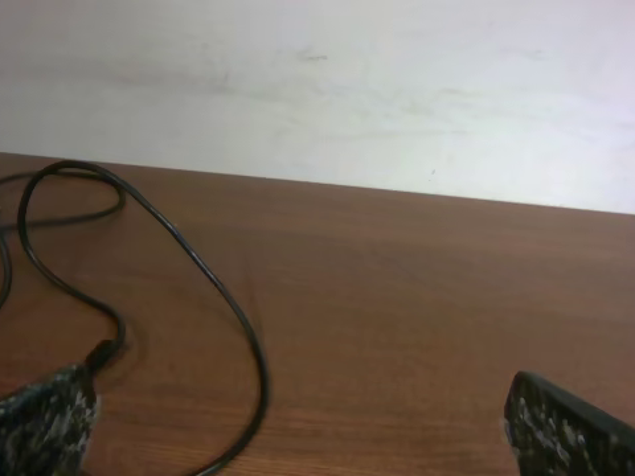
Has the spot at (17, 456) got more than 4 cm of space between it and the camera? Return a boolean.
True

Has the spot at (156, 427) got more than 40 cm of space between it and the camera? Return a boolean.
False

Has the spot at (507, 337) got more than 20 cm of space between it and the camera? Return a boolean.
True

